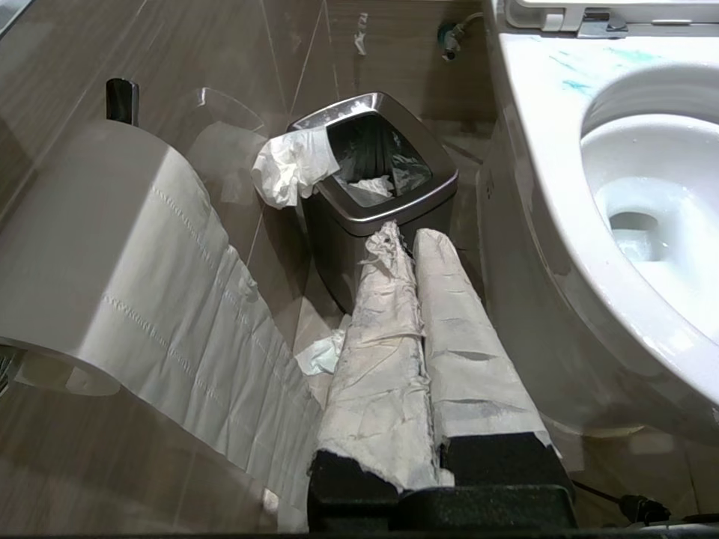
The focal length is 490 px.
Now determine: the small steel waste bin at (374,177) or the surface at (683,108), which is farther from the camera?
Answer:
small steel waste bin at (374,177)
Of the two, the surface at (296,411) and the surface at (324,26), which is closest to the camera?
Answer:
surface at (296,411)
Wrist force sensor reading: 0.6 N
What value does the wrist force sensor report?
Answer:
0.6 N
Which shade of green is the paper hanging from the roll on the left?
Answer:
The paper is white, not green.
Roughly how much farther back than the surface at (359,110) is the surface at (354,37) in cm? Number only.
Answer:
27.7
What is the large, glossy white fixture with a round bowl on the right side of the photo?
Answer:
It is a toilet.
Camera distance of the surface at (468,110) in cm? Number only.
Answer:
110.1
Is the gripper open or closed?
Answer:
It appears closed.
